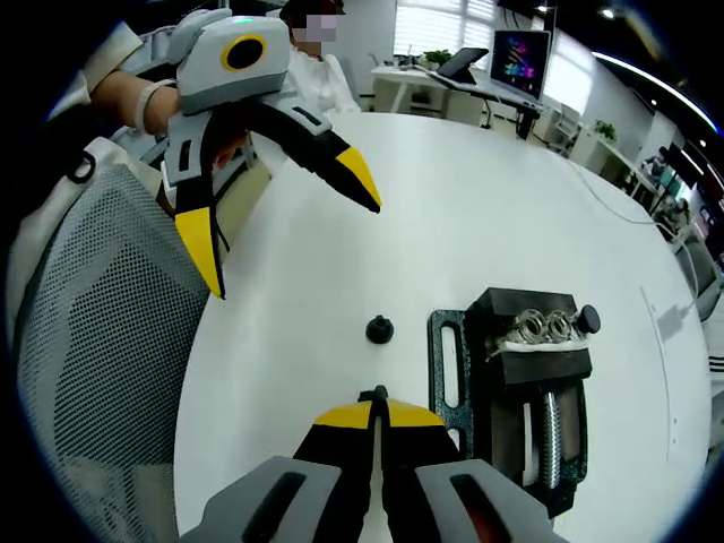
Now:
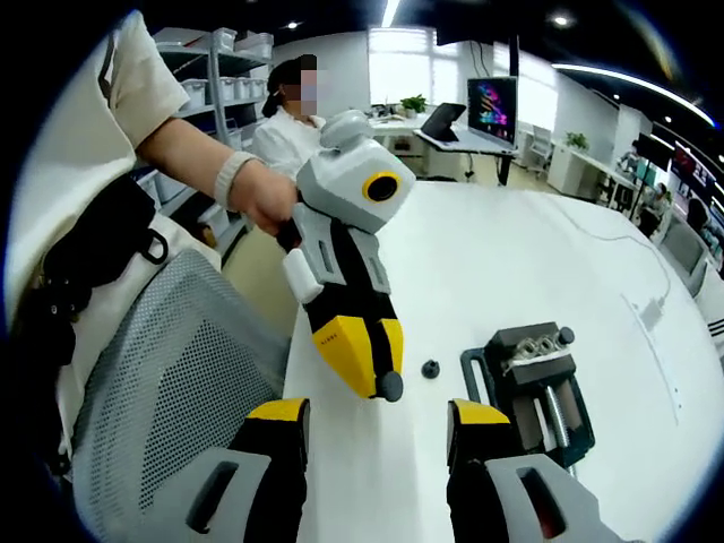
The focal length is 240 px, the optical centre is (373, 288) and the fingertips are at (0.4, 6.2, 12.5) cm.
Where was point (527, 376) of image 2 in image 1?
[522, 371]
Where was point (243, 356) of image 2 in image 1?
[166, 288]
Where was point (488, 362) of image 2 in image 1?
[467, 335]
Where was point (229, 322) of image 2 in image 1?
[153, 249]
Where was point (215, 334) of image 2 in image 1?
[136, 260]
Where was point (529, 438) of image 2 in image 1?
[504, 463]
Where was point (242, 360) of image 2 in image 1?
[164, 292]
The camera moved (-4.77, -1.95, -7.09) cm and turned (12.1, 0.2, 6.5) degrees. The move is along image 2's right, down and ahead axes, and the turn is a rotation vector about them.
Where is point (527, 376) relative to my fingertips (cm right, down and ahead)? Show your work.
Same point in image 1: (522, 371)
Lens distortion: too large to triangulate
Depth ≈ 16.7 cm
Right of the camera ≈ 13.4 cm
Down from the camera ≈ 7.6 cm
From the fingertips = (right, down, depth) − fingertips = (13.4, 7.6, 16.7) − (0.4, 6.2, 12.5) = (13.0, 1.4, 4.2) cm
If I closed now, would that point be between the fingertips? no
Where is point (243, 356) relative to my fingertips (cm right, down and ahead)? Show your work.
Same point in image 1: (166, 288)
Lens distortion: too large to triangulate
Depth ≈ 21.6 cm
Right of the camera ≈ -13.4 cm
Down from the camera ≈ 7.1 cm
From the fingertips = (right, down, depth) − fingertips = (-13.4, 7.1, 21.6) − (0.4, 6.2, 12.5) = (-13.8, 0.9, 9.1) cm
If I closed now, would that point be between the fingertips? no
